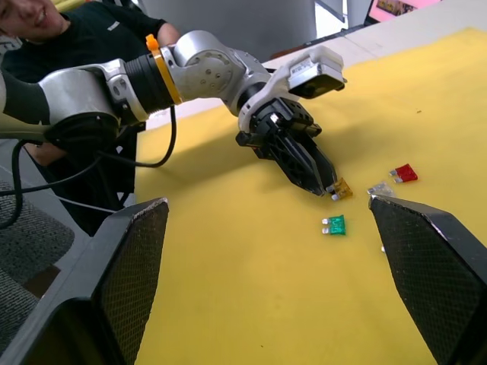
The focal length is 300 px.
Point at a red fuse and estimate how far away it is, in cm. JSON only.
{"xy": [405, 172], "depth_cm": 27.4}
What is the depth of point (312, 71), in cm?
27.4
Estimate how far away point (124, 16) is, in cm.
95.1
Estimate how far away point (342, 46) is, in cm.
55.2
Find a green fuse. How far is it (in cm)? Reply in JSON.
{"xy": [335, 223], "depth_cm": 24.9}
